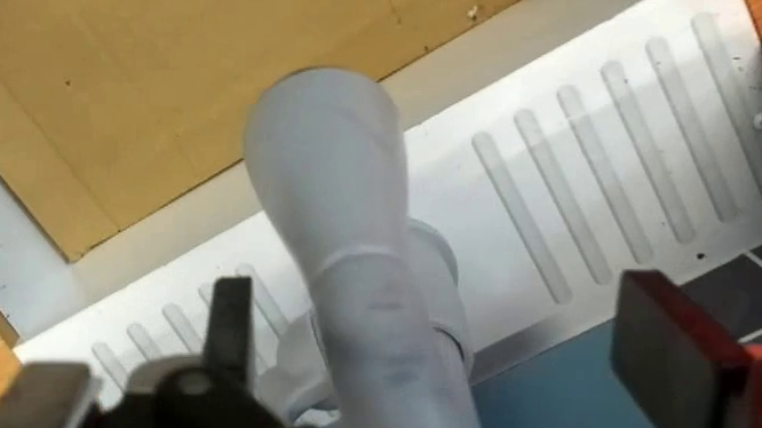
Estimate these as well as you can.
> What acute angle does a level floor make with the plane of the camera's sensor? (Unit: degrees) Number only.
20
